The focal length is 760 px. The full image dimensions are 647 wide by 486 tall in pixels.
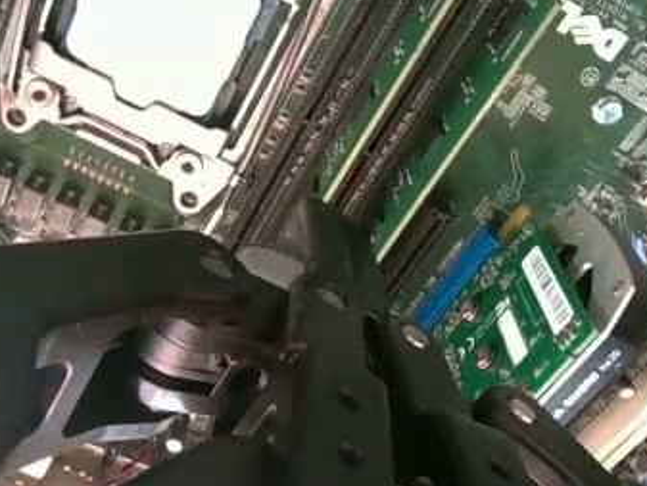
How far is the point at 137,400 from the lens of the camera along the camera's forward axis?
106mm

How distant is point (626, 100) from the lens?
22.2 cm

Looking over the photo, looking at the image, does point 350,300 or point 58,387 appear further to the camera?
point 350,300

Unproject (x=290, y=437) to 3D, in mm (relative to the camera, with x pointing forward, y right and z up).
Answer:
(84, -4, -22)

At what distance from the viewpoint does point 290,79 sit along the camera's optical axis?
8.51 inches

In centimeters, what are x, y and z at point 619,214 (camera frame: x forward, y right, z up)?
(23.9, 9.0, 0.8)

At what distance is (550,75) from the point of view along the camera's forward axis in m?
0.218

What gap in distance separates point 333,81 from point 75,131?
7.5cm

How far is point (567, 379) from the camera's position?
0.181 meters

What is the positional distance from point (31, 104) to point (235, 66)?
0.059 m

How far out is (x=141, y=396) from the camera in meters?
0.106

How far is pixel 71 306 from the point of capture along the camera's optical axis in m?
0.090

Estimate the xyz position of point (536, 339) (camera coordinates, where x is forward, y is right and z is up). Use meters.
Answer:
(0.191, 0.052, -0.024)

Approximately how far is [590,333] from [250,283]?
9.0cm

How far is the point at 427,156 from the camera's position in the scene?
207mm

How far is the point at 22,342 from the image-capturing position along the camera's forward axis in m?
0.080

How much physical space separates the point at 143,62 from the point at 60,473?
0.497ft

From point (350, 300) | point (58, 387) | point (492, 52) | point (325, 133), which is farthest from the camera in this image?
point (325, 133)

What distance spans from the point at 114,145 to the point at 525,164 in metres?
0.121

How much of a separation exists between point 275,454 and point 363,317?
0.159 ft

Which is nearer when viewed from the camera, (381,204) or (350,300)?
(350,300)

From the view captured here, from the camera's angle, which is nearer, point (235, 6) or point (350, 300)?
point (350, 300)

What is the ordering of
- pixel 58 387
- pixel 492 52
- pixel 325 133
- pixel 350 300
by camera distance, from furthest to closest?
pixel 325 133 > pixel 492 52 > pixel 350 300 > pixel 58 387
